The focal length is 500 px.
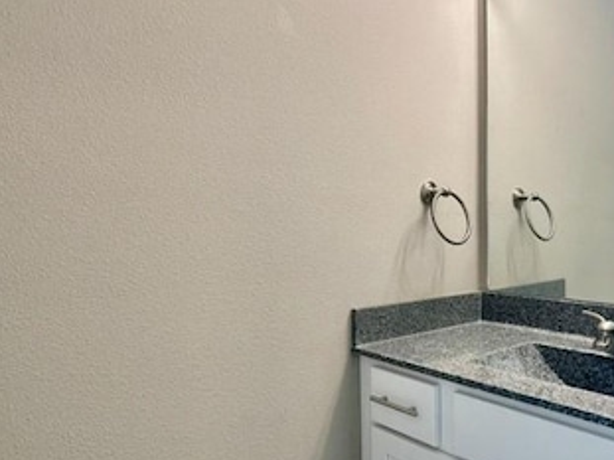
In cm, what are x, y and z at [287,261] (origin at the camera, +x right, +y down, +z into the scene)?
(-4, 8, 126)

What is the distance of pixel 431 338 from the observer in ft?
4.81

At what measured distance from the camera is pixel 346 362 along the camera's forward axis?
4.51 feet

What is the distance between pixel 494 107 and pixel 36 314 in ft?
4.74

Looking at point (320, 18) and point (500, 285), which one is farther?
point (500, 285)

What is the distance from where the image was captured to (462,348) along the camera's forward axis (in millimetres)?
1352

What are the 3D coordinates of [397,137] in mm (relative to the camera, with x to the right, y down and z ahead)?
(275, -272, 1468)

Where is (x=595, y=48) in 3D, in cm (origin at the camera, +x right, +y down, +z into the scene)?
(89, -56, 148)

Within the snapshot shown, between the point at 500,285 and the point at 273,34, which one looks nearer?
the point at 273,34

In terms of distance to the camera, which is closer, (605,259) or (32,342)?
(32,342)

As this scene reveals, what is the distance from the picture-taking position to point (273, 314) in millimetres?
1240

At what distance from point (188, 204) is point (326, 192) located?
371mm

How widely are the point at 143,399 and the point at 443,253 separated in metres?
0.98

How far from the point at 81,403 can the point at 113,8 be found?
0.78 meters

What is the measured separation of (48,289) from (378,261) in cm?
82

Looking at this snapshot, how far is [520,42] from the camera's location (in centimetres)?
161

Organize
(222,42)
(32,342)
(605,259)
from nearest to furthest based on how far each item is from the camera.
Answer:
(32,342) → (222,42) → (605,259)

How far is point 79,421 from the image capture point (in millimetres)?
1010

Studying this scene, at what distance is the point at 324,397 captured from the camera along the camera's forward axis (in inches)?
52.5

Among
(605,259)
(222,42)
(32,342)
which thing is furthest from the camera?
(605,259)

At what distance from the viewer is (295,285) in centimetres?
127

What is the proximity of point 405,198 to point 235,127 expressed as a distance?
57cm

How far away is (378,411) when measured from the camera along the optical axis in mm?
1331
